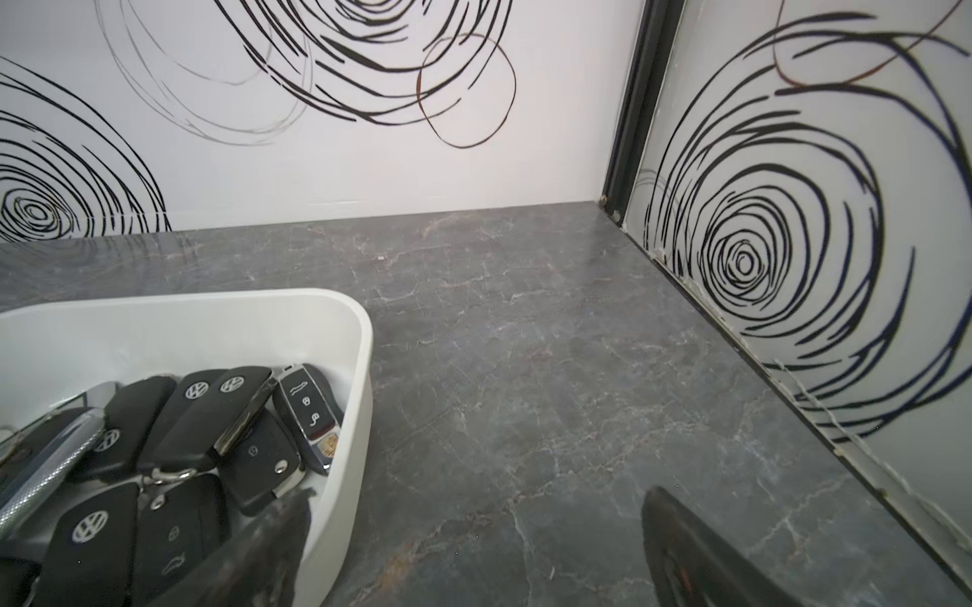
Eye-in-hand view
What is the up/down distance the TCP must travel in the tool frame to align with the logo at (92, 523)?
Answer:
down: 72 mm
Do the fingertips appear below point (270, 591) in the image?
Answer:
no
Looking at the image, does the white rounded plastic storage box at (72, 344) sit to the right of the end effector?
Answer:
no
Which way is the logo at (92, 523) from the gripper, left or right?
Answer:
left
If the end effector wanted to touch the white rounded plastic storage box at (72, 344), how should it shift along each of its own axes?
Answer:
left: 260 mm / down: 32 mm / forward: 118 mm
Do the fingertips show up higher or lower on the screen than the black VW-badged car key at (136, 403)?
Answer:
lower
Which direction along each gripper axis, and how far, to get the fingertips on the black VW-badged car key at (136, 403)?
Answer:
left: 211 mm / down: 58 mm / forward: 97 mm
